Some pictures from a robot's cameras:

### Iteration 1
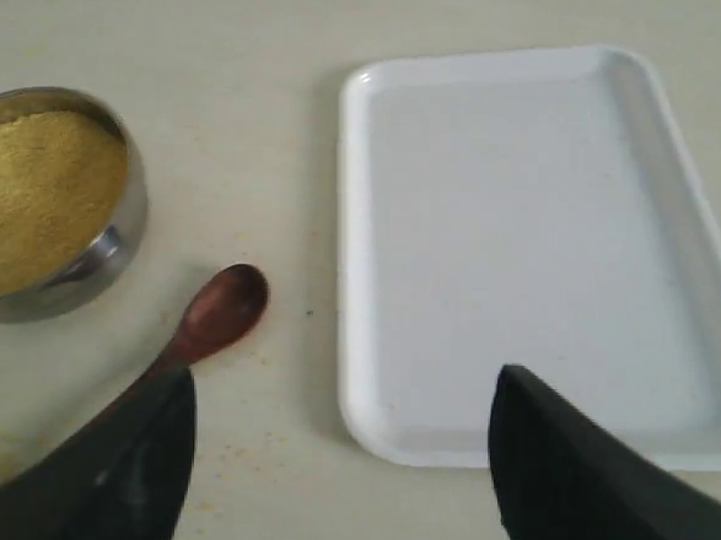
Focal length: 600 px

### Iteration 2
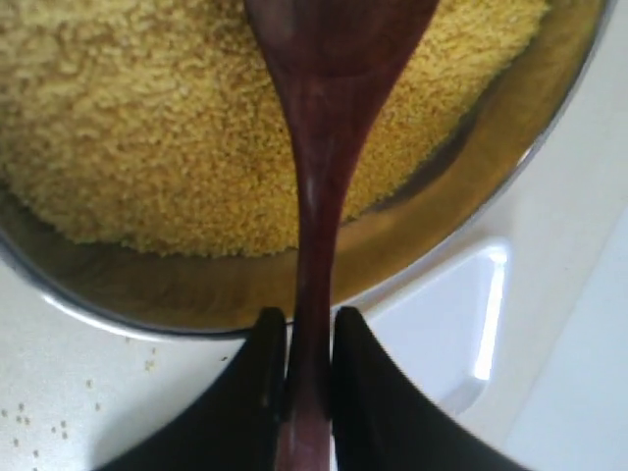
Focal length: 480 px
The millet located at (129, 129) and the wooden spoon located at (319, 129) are 3.8 cm apart.
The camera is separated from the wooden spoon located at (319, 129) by 9.2 cm.
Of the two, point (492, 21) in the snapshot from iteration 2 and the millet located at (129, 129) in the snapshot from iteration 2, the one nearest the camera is the millet located at (129, 129) in the snapshot from iteration 2.
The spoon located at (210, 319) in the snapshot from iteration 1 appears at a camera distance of 32.5 cm.
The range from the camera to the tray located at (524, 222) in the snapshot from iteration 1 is 34.3 cm.
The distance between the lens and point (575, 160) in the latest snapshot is 30.7 cm.
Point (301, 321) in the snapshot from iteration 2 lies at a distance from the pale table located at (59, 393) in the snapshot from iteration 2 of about 12.7 cm.
